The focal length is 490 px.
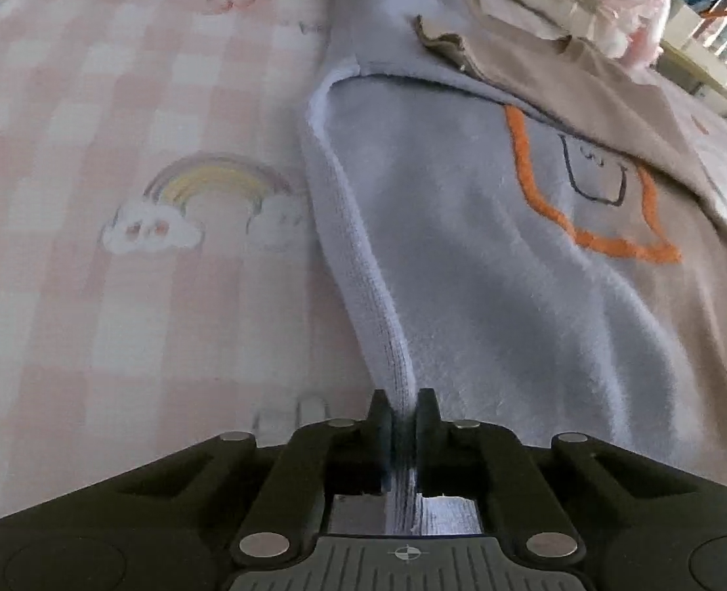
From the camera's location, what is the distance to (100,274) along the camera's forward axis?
0.17 meters

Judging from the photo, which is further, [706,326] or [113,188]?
[706,326]

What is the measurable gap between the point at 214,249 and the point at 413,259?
8.4cm

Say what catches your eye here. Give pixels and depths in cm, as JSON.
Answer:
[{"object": "pink checked bed sheet", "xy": [48, 222], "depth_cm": 17.0}]

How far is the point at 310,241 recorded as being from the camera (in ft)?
0.69

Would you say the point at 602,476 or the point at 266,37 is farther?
the point at 266,37

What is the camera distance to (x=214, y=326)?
177mm

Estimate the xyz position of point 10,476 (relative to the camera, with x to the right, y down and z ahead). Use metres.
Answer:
(-0.119, 0.060, 0.123)

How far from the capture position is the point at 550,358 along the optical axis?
0.20m

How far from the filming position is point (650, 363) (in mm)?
208

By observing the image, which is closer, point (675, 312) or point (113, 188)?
point (113, 188)

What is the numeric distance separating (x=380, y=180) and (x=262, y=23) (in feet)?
0.51

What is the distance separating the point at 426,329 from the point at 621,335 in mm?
105

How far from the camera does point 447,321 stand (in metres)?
0.20

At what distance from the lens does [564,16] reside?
465 millimetres

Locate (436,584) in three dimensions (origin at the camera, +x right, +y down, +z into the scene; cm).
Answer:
(0.8, 3.6, 5.3)

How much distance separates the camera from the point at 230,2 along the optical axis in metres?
0.29

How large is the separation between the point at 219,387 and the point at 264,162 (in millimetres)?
111
